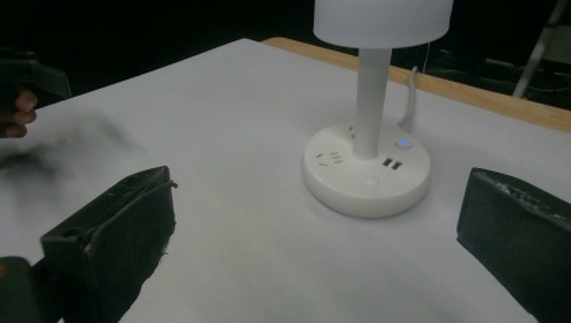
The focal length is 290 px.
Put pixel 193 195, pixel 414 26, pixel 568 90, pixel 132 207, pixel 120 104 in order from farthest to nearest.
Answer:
pixel 568 90 > pixel 120 104 > pixel 193 195 > pixel 414 26 > pixel 132 207

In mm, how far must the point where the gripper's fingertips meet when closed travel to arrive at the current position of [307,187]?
164

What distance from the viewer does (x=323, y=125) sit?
36.8 centimetres

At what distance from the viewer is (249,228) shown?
25.4cm

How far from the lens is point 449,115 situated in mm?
368

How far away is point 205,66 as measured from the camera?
551mm

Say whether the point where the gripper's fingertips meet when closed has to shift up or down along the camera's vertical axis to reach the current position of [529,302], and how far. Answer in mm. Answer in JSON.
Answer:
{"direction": "down", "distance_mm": 26}

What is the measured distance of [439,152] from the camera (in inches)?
12.33

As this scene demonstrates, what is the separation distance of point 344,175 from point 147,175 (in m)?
0.196

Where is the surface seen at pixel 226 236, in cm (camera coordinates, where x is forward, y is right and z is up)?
(24.9, -4.9, -6.4)

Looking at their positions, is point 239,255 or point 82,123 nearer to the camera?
point 239,255

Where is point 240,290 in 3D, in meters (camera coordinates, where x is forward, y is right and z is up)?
(0.212, -0.032, -0.094)

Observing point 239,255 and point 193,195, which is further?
point 193,195

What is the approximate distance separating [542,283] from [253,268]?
18.8 centimetres

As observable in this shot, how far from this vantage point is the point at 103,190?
0.305 metres

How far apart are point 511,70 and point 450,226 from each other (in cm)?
198.7

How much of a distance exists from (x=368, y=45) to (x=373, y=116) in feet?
0.245

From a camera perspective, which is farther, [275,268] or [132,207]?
[275,268]

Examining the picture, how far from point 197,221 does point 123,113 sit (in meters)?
0.261

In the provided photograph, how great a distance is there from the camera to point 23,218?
11.07 inches

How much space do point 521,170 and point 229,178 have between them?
0.291 meters

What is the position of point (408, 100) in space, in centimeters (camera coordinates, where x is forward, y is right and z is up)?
(40.0, 16.9, 8.3)

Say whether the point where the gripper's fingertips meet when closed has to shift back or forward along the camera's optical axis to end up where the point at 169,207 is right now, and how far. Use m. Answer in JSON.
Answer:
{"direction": "back", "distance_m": 0.030}

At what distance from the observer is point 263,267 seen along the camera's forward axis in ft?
0.737

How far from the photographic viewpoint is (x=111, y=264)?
6.1cm

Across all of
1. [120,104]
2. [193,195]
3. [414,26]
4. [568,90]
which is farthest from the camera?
[568,90]

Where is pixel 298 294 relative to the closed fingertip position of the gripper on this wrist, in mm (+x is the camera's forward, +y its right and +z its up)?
(94, 1, -87)
